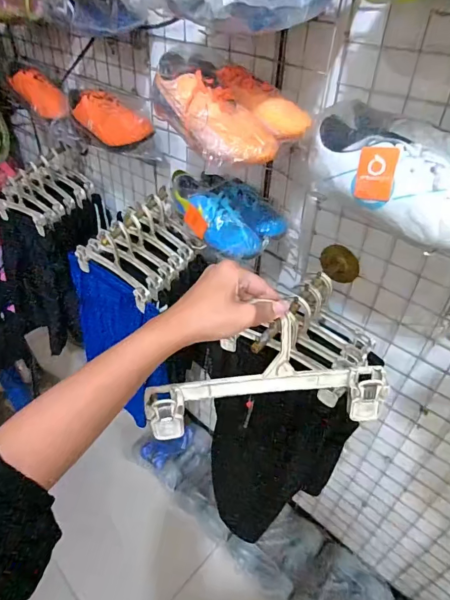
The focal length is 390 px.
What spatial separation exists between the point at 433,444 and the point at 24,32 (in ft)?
4.63

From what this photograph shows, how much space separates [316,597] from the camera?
3.767 feet

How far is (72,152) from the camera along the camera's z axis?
45.07 inches

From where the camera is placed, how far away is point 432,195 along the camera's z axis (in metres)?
0.41

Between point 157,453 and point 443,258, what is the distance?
3.749 ft

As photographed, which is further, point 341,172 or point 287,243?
point 287,243

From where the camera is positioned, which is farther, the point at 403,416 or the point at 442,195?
the point at 403,416

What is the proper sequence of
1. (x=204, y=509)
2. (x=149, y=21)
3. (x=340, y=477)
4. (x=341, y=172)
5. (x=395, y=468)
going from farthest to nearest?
(x=204, y=509), (x=340, y=477), (x=395, y=468), (x=149, y=21), (x=341, y=172)

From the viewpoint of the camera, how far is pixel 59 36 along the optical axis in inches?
37.43

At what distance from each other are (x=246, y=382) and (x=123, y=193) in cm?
84.6

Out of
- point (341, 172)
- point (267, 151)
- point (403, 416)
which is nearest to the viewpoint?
point (341, 172)

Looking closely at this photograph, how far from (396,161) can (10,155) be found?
1.36 m

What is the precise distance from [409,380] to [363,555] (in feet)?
2.23

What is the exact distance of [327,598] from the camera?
1.15 m

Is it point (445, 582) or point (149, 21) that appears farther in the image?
point (445, 582)

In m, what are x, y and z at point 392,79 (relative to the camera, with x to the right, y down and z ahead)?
(0.224, -0.295, 0.520)

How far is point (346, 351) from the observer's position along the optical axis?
697 millimetres

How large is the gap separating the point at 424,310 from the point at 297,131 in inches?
14.38

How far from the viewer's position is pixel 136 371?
0.33m

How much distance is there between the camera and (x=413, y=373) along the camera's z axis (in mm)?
752

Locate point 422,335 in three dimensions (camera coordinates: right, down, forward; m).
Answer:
(0.338, 0.060, 0.698)

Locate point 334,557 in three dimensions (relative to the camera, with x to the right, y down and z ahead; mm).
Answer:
(316, 745, 1208)

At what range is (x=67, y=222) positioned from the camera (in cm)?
106.8
